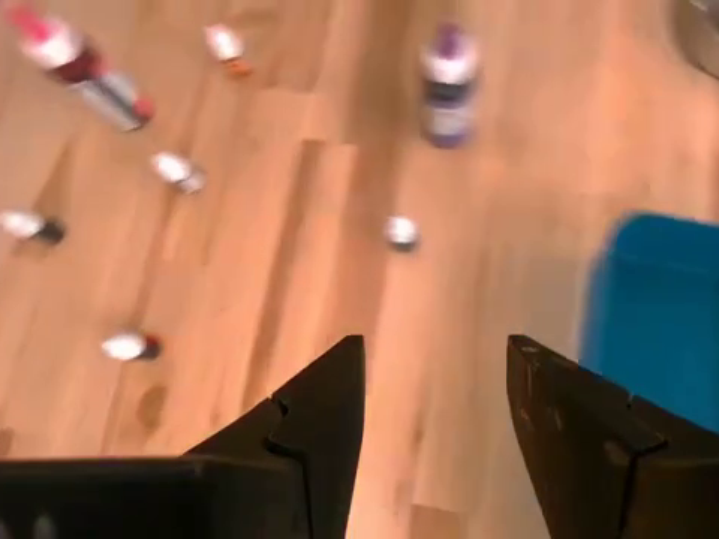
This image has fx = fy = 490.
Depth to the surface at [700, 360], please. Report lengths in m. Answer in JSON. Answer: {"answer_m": 0.312}
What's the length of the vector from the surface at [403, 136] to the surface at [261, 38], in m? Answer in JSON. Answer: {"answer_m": 0.158}
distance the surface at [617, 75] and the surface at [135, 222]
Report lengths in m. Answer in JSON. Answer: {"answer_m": 0.401}
